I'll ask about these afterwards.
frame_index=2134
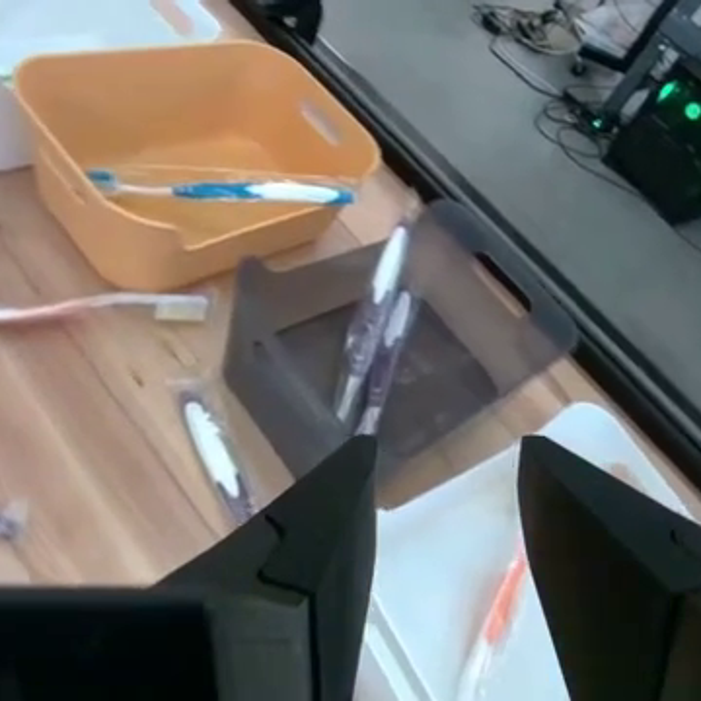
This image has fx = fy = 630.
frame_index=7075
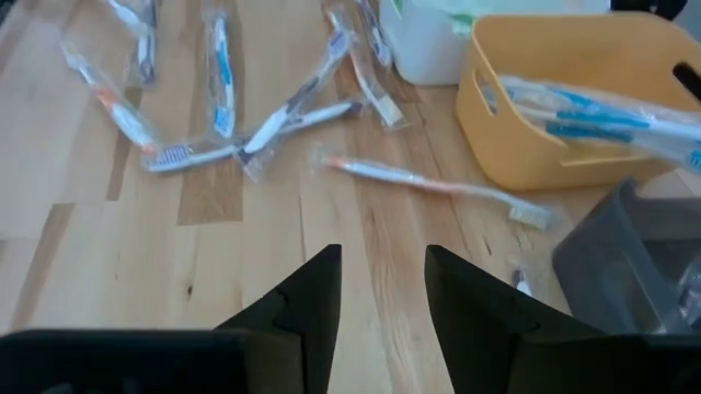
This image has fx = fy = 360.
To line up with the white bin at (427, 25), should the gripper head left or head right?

right

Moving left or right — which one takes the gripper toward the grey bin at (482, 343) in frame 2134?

right

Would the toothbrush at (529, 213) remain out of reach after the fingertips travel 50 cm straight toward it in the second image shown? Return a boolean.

false

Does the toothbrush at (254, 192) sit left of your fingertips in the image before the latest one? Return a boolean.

true

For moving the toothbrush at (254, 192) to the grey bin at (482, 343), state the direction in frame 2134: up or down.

down

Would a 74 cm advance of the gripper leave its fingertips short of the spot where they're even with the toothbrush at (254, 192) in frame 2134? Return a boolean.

false

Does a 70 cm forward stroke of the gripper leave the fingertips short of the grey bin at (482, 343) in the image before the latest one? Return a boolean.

false

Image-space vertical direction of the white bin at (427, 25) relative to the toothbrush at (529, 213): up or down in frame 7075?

up

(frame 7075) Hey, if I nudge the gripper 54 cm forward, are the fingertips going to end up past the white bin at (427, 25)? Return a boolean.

true

